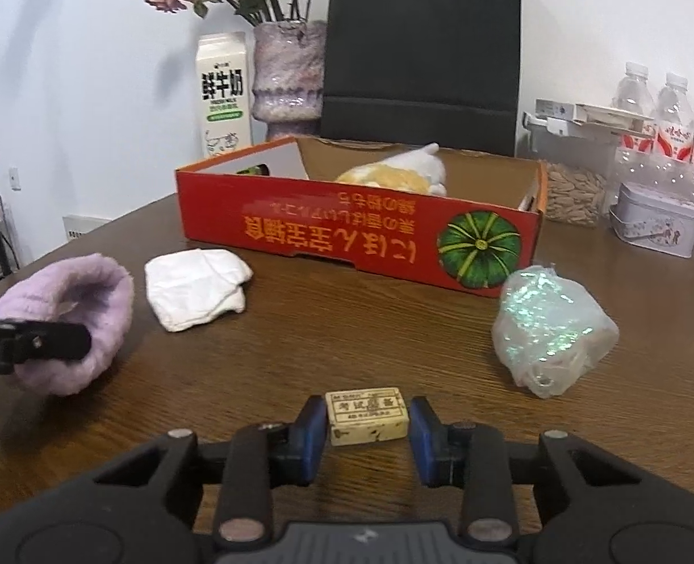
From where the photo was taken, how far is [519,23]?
38.1 centimetres

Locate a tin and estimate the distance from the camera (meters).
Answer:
(656,218), 0.388 meters

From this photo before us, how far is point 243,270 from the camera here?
1.023ft

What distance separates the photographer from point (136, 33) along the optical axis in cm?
72.8

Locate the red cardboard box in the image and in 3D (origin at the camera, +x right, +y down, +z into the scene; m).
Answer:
(355, 233), at (0.007, -0.037, 0.320)

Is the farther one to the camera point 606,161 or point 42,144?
point 42,144

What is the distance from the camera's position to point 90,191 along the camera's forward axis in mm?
993

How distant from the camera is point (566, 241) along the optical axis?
0.409 meters

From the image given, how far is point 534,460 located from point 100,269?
229 mm

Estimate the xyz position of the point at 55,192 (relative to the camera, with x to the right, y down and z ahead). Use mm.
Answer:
(-917, -292, 1078)

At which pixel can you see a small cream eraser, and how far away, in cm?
(367,414), 14.5 cm

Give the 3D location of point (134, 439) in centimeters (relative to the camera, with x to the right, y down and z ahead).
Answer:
(-10.4, 7.5, 17.6)

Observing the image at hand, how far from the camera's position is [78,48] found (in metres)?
0.809

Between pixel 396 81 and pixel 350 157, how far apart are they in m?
0.116

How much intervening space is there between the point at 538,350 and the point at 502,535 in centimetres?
14.7

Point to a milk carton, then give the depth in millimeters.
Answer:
(222, 96), 535 millimeters

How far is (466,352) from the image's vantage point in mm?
239

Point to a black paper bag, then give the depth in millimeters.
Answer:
(421, 51), 455 millimeters

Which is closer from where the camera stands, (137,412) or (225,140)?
(137,412)

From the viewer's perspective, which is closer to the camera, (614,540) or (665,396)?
(614,540)

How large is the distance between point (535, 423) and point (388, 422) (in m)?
0.090

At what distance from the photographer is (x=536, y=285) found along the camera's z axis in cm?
19.6
